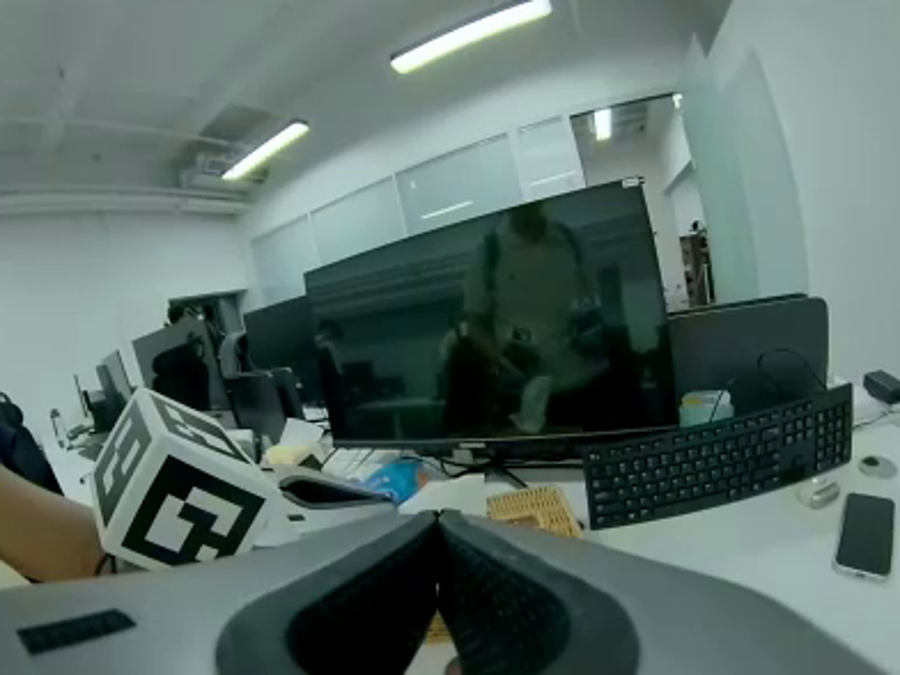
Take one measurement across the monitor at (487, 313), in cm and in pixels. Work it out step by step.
Actual size ≈ 37.0 cm
Opposite edges: (467, 222), (519, 455)
Size in the image = √((519 − 467)² + (455 − 222)²) = 239 px
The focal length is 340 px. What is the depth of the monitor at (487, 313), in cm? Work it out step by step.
Distance from the camera = focal length × actual size / size in the image = 340 × 37.0 / 239 = 52.6 cm
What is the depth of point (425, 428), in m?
0.579
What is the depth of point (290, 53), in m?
2.400
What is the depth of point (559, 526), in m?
0.334
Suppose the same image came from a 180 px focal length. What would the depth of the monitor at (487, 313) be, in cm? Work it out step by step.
Distance from the camera = focal length × actual size / size in the image = 180 × 37.0 / 239 = 27.9 cm
